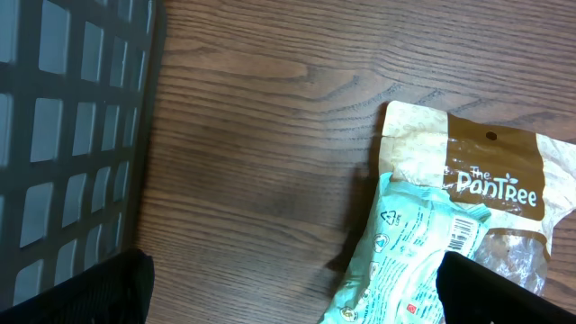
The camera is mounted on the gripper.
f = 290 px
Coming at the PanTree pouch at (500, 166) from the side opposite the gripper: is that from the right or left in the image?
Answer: right
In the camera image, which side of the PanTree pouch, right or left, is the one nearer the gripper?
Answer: left
